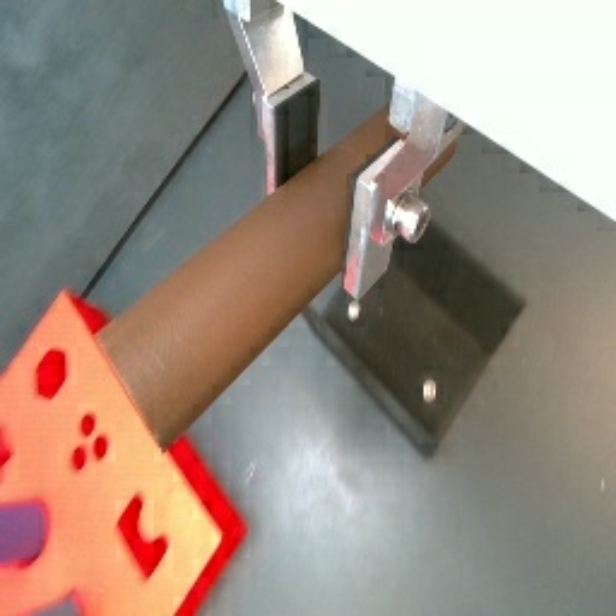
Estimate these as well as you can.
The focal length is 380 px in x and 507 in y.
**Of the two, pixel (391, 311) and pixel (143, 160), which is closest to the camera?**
pixel (391, 311)

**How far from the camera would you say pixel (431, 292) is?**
approximately 301 mm

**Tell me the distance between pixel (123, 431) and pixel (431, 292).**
approximately 258 mm

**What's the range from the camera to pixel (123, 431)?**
approximately 295 mm

